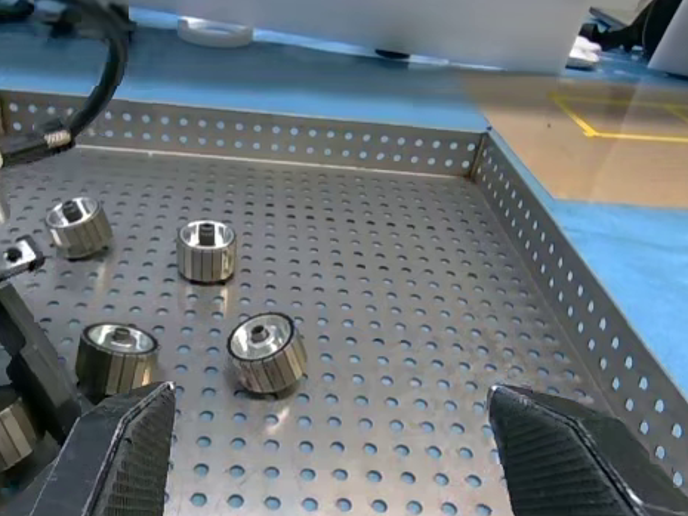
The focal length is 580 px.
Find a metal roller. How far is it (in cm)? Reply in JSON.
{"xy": [265, 345], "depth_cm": 27.5}
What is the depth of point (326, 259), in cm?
37.9
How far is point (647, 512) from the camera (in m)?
0.063
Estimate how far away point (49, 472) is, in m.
0.071
